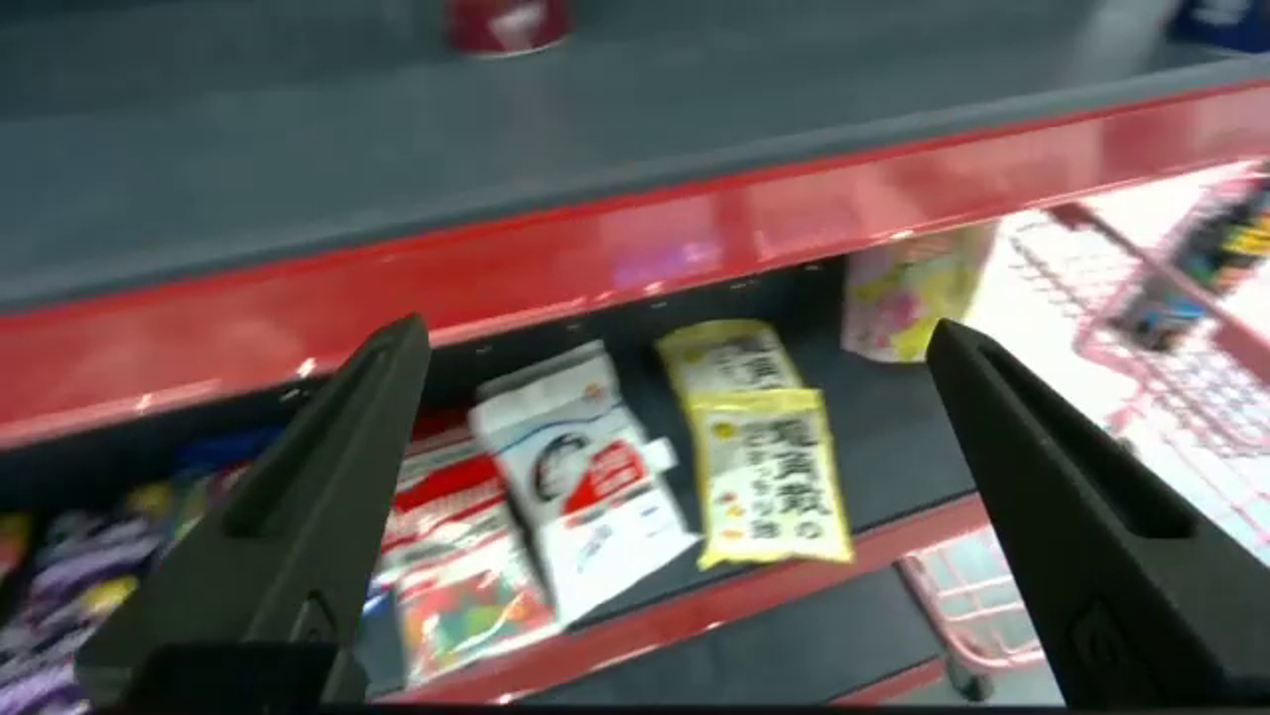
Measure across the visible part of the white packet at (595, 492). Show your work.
True span ≈ 20.9 cm
Endpoints: (543, 378), (636, 580)
Apparent span = √((636 − 543)² + (580 − 378)²) = 222 px
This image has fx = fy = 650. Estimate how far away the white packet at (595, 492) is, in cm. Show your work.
Distance = focal length × true span / apparent span = 650 × 20.9 / 222 = 61.2 cm
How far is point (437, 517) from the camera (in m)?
0.560
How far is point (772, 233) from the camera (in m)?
0.268
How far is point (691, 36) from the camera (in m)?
0.343
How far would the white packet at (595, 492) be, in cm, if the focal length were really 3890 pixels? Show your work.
Distance = focal length × true span / apparent span = 3890 × 20.9 / 222 = 366.2 cm
